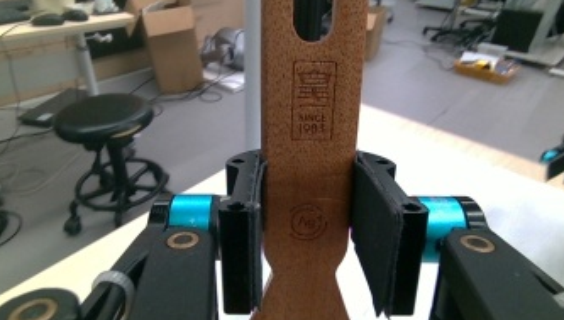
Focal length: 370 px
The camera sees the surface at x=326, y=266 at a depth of 4 inches.
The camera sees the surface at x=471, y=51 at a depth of 119 inches.
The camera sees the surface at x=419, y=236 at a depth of 3 inches.
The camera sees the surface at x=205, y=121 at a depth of 82 inches.
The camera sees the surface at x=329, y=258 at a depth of 4 inches.
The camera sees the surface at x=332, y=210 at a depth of 4 inches.
